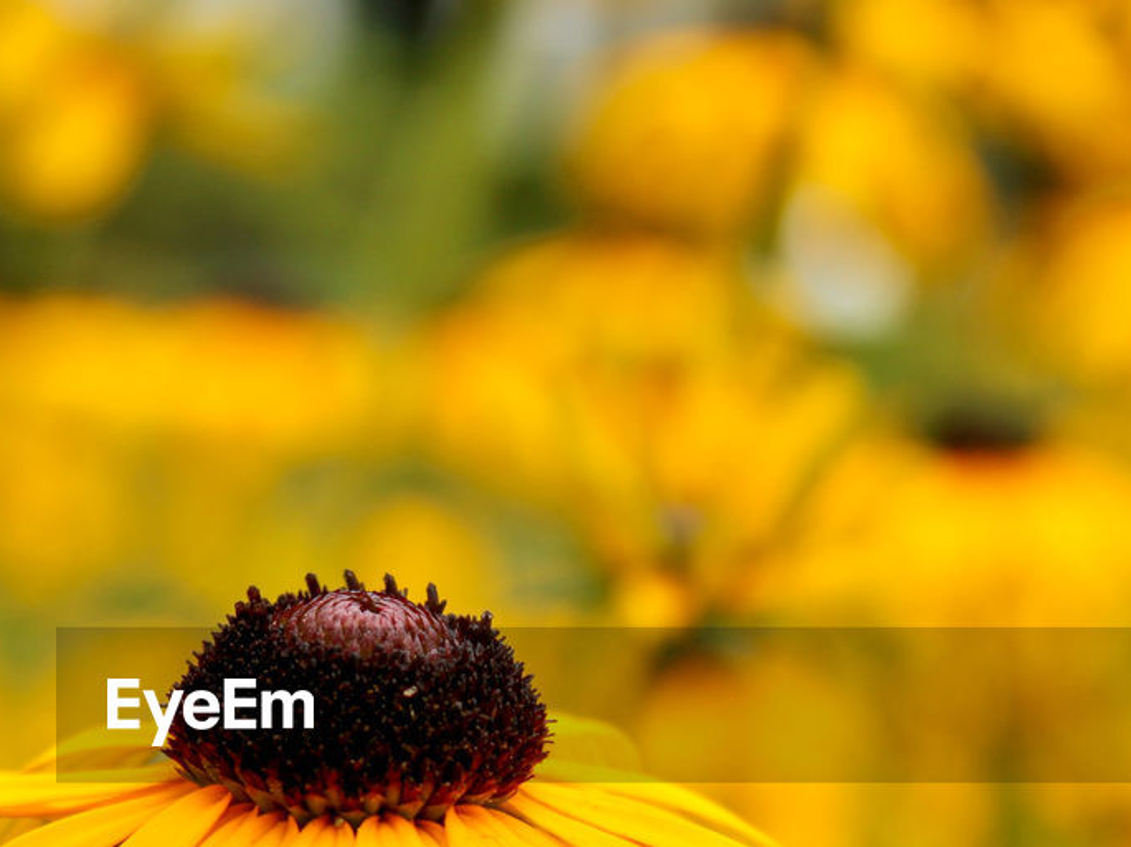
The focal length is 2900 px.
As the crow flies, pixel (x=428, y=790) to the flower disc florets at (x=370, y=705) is 0.6 cm.
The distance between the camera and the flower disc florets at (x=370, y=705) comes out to 16.7 cm.
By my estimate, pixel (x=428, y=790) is 16.7 cm from the camera.
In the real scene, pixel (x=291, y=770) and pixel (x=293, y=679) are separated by 0.7 cm, point to point.
